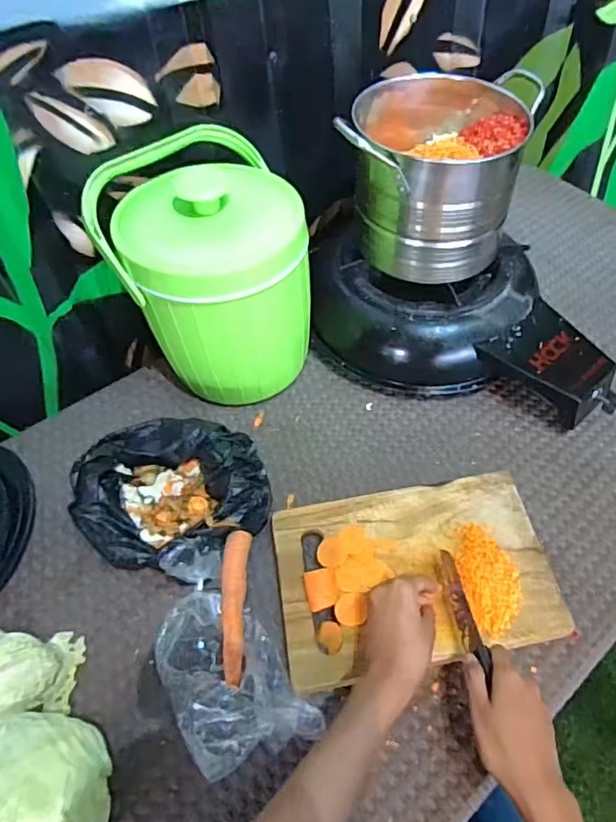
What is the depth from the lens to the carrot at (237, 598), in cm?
59.0
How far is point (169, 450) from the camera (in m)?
0.616
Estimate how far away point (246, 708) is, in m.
0.516
